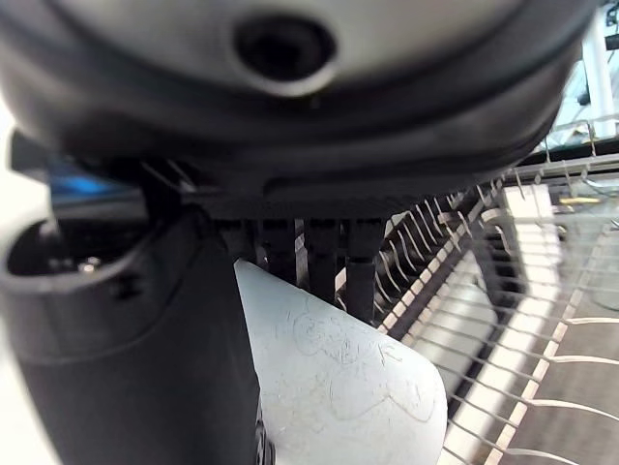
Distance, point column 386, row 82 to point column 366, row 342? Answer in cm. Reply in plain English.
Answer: Point column 366, row 342 lies at a distance from point column 386, row 82 of about 7.9 centimetres.
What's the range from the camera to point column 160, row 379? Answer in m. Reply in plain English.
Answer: Measured from the camera, point column 160, row 379 is 0.050 metres away.
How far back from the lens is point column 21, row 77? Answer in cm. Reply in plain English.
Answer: In this image, the depth of point column 21, row 77 is roughly 3.9 centimetres.
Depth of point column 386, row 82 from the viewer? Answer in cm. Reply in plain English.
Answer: Point column 386, row 82 lies at roughly 4.5 centimetres from the camera.
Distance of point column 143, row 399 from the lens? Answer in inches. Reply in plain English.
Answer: The z-distance from the camera to point column 143, row 399 is 1.9 inches.
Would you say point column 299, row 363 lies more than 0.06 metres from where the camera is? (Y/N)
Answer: Y
